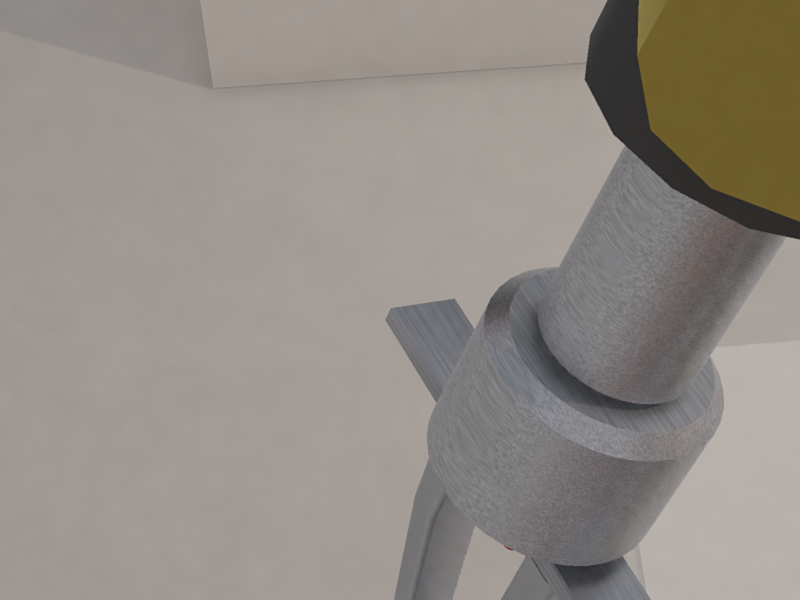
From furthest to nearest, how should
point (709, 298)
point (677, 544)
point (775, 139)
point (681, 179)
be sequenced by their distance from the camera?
point (677, 544), point (709, 298), point (681, 179), point (775, 139)

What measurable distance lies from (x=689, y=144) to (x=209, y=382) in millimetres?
1546

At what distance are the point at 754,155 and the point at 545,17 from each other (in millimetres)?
1677

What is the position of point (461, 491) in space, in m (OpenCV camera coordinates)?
(0.016, 0.048, 0.468)

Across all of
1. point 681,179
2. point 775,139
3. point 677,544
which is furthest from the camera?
point 677,544

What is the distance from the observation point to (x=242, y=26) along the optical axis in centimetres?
198.6

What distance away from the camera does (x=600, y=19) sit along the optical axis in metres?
0.408

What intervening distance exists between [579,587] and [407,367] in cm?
141.8

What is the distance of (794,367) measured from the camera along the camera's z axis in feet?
2.991

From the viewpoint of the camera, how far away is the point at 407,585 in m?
0.540

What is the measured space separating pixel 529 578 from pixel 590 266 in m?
0.097

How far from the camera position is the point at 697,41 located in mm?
335

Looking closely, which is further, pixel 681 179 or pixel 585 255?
pixel 585 255

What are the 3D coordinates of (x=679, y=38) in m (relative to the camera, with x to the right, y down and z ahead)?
(0.051, -0.047, 0.335)

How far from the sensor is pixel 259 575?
177.4 centimetres

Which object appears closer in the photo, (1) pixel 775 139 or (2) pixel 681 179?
(1) pixel 775 139

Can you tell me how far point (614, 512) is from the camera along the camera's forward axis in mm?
457

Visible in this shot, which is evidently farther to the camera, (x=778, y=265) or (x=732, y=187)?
(x=778, y=265)

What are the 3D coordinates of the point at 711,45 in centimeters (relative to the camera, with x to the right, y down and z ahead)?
(5.6, -4.6, 33.6)

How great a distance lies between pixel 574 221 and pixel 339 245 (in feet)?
0.829

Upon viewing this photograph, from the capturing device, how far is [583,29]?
6.685 ft

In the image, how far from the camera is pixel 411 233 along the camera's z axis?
6.479 ft

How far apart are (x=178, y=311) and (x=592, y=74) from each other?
5.098ft
